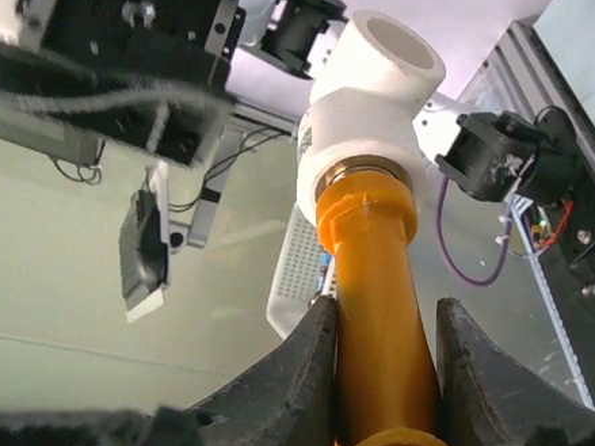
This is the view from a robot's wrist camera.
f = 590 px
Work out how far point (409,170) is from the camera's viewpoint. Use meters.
0.163 meters

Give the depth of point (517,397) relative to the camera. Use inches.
3.0 inches

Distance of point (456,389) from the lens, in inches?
3.6 inches

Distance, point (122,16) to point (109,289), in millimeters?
1346 millimeters

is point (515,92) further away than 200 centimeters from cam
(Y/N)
N

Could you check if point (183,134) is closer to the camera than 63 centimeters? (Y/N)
Y

